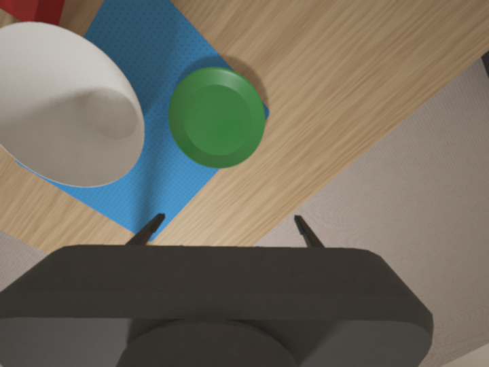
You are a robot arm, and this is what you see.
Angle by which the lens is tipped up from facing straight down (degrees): 22
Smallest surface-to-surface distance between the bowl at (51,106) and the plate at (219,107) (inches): 2
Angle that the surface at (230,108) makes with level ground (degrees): 0
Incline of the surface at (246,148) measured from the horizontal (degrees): 25
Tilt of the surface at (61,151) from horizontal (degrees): 62
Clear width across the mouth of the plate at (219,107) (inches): 8
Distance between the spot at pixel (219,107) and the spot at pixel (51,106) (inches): 12
